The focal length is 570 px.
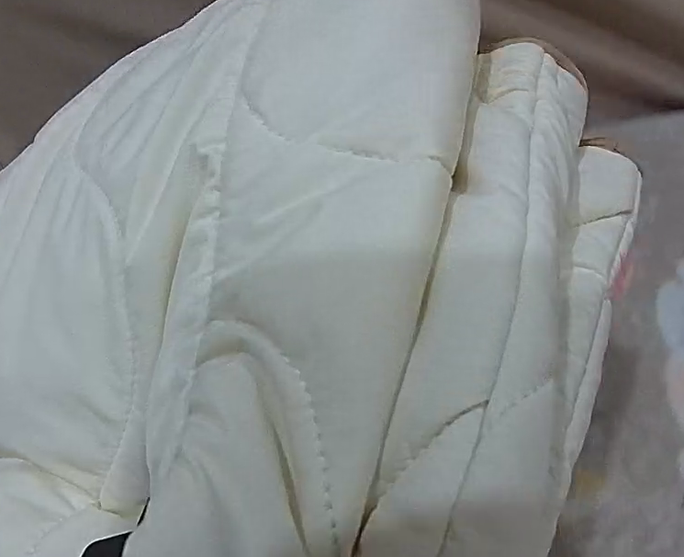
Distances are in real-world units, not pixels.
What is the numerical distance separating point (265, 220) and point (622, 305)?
206 millimetres

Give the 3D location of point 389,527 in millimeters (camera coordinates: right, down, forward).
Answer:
(7, 31, 67)

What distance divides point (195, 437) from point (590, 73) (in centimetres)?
36.3

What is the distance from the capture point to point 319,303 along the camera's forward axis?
0.082 m

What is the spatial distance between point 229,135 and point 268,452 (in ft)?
0.213

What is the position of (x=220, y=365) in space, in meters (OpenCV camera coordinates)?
(-0.018, 0.012, 0.081)

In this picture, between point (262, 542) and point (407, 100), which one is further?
point (407, 100)

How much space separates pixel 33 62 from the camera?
0.409 metres

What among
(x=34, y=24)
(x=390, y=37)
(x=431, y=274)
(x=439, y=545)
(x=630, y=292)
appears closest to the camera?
(x=439, y=545)

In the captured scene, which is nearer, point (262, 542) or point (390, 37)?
point (262, 542)

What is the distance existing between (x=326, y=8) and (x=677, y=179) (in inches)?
9.60

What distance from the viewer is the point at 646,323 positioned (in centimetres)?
22.9

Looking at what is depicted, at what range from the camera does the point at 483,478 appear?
6.7 cm

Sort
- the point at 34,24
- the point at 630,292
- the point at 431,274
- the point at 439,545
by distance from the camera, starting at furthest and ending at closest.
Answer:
the point at 34,24 → the point at 630,292 → the point at 431,274 → the point at 439,545

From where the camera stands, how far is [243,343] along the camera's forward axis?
0.082 meters

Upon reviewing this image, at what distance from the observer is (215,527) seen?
0.215ft

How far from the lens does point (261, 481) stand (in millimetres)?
69

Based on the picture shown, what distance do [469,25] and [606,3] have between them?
25.8 cm

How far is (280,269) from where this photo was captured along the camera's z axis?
0.087m

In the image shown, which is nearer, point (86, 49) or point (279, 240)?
point (279, 240)

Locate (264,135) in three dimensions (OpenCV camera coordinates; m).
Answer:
(-0.014, -0.027, 0.104)

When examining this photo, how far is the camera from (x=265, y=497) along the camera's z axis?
68 millimetres
